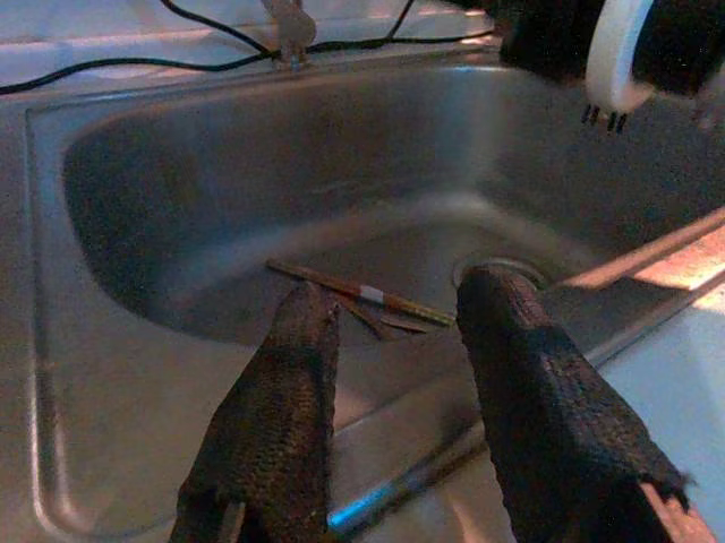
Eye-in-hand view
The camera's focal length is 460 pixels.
Which has more distance from the camera: point [315, 421] or point [313, 244]? Answer in a sentence. Point [313, 244] sits farther back.
Give an estimate of the distance between point [315, 421] and point [245, 80]. Answer in a sentence. The distance is about 41.4 cm.
How far back from the lens is point [245, 80]? Answer in a sentence. The camera is 41.5 cm from point [245, 80].
Point [368, 283] is how far from the camera? Tell me briefly. About 46.3 cm from the camera.
Compare the depth of point [360, 93] and point [57, 454]; which is closer to the camera? Tell me briefly. Going with point [57, 454].
Any idea how far point [184, 32] is from point [360, 93]? Tell me briefly. Close to 17.7 cm.
